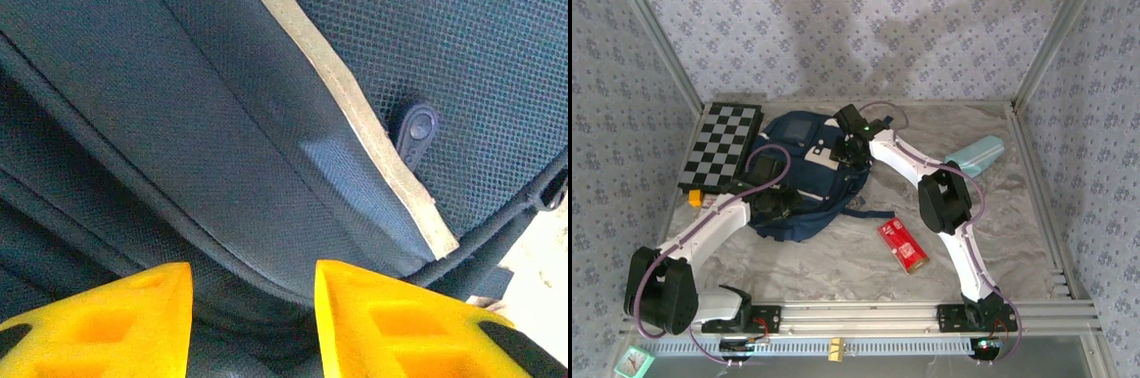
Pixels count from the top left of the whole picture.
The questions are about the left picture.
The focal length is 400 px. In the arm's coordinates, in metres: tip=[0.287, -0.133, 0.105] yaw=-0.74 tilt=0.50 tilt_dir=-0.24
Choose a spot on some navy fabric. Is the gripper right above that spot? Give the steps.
Navy fabric: at (169, 111)
Going straight down, the gripper lands at: (224, 251)
Offset right in the picture ~ -0.012 m
Offset up in the picture ~ 0.039 m
Picture right, in the arm's axes = (cos(yaw), sin(yaw)) = (cos(-0.74), sin(-0.74)) = (0.738, -0.674)
Picture up, in the arm's axes = (-sin(yaw), cos(yaw)) = (0.674, 0.738)
Move = offset right * picture right + offset up * picture up = -0.012 * (0.738, -0.674) + 0.039 * (0.674, 0.738) = (0.017, 0.037) m
Target = tip + move = (0.287, -0.133) + (0.017, 0.037) = (0.304, -0.096) m
Distance to move = sqrt(0.017**2 + 0.037**2) = 0.041 m
Lined up (within 0.02 m)? 0.041 >= 0.02, so no
